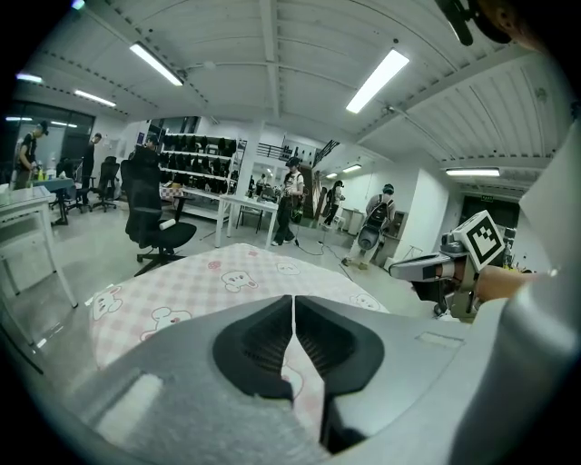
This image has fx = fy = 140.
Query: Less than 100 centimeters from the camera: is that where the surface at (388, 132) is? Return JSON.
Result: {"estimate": false}
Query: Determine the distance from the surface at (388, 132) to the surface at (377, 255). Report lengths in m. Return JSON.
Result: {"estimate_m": 2.834}
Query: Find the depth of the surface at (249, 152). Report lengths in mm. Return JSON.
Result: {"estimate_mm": 2690}
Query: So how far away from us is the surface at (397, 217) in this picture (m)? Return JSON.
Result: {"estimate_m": 2.812}
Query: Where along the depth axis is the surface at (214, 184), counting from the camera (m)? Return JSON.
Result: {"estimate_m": 2.470}
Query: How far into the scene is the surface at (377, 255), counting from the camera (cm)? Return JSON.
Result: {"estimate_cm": 303.6}
